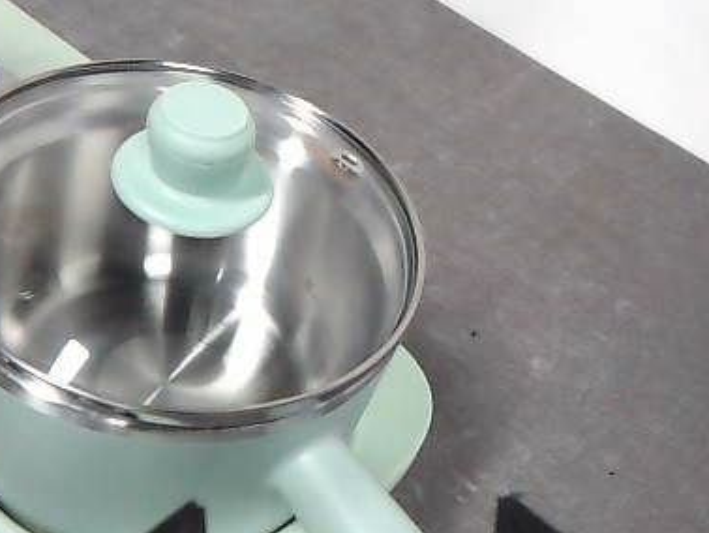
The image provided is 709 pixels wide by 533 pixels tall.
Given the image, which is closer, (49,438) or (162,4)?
(49,438)

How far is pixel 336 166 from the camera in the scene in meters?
0.314

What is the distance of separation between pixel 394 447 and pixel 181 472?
12.4 centimetres

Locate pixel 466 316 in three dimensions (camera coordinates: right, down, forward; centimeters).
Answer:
(6.4, 2.9, 48.7)

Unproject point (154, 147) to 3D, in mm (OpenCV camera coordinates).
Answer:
(-58, -34, 246)

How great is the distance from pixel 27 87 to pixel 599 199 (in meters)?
0.417

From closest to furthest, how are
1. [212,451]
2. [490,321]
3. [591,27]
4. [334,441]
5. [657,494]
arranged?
[212,451] < [334,441] < [657,494] < [490,321] < [591,27]

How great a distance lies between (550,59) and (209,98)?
51.1 cm

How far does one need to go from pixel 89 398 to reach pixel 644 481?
1.037 feet

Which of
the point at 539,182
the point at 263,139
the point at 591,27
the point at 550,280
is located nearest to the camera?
the point at 263,139

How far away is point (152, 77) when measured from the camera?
0.317 meters

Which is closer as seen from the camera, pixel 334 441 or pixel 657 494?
pixel 334 441

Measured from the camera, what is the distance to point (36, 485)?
0.259 meters

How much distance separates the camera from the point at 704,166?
661 mm

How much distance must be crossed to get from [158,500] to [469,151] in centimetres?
40.5

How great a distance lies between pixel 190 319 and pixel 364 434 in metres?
0.092

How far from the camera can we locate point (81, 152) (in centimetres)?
31.6

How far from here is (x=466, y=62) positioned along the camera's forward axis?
67.9cm

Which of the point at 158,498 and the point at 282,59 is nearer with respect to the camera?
the point at 158,498

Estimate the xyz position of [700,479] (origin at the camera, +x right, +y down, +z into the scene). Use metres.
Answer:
(0.183, 0.113, 0.444)

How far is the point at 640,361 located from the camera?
496mm

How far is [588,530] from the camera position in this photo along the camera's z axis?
405 mm

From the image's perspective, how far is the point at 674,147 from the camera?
67.0 cm
